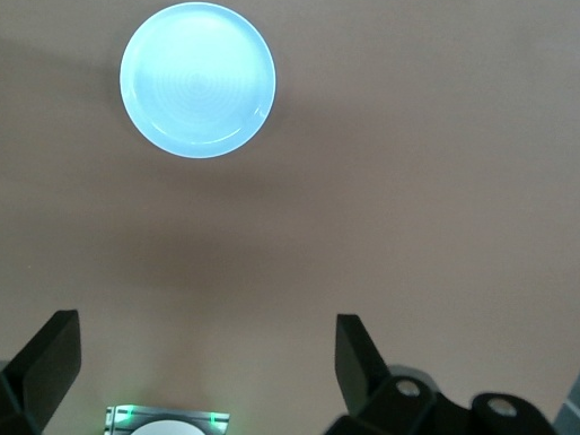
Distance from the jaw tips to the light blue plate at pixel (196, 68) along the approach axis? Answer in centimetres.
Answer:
38.8 cm
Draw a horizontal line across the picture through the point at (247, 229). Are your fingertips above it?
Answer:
no
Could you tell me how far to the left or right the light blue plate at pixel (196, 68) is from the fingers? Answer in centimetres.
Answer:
3.9 cm to the left
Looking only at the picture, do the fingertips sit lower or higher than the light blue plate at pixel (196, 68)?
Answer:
lower
